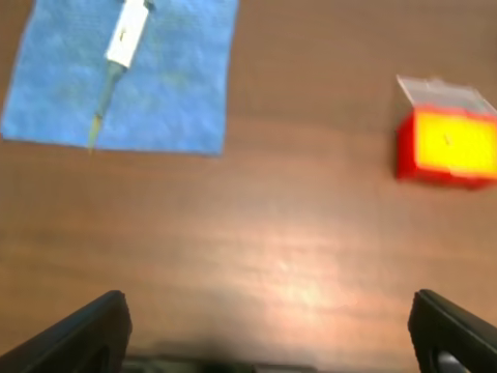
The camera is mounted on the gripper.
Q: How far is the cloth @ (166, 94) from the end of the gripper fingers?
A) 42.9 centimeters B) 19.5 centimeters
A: A)
